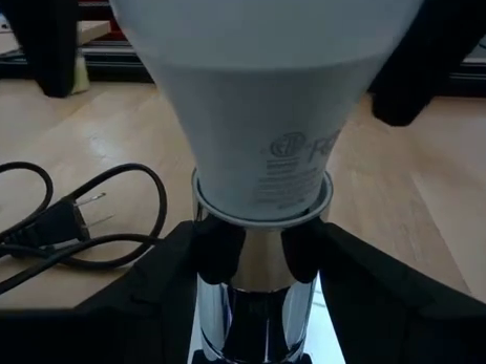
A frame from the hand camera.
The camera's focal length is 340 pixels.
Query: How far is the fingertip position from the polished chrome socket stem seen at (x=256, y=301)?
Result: 21 mm.
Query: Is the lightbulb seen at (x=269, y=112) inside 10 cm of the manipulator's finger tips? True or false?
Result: True.
